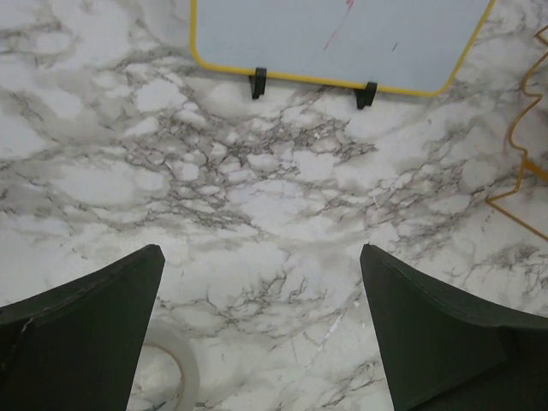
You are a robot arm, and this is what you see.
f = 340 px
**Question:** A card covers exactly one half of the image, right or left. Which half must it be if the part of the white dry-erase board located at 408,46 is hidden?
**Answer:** right

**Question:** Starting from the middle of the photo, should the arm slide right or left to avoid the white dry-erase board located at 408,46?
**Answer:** left

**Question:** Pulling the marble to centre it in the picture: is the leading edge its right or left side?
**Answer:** right

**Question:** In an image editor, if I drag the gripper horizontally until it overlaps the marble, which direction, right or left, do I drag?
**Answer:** left

